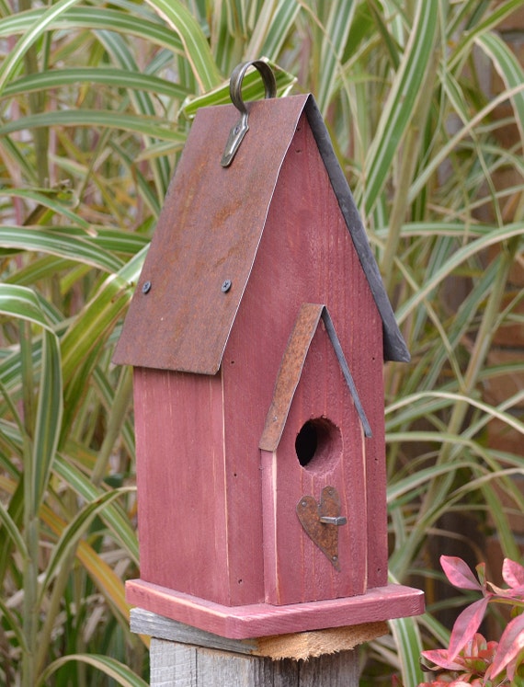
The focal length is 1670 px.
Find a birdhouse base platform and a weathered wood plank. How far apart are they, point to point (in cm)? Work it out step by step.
Birdhouse base platform: pixel (275, 615), depth ≈ 112.9 cm
Weathered wood plank: pixel (259, 645), depth ≈ 115.5 cm
Offset in the image plane ≈ 2.7 cm
Depth offset = 115.5 - 112.9 = 2.6 cm
Total distance = √(offset in the image plane² + depth offset²) = √(2.7² + 2.6²) = 3.7 cm
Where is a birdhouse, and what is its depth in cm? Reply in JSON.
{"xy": [262, 383], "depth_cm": 115.6}
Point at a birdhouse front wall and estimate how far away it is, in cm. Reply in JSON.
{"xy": [238, 401], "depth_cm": 114.4}
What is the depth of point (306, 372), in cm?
116.3
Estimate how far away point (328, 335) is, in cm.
117.5
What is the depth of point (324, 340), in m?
1.173
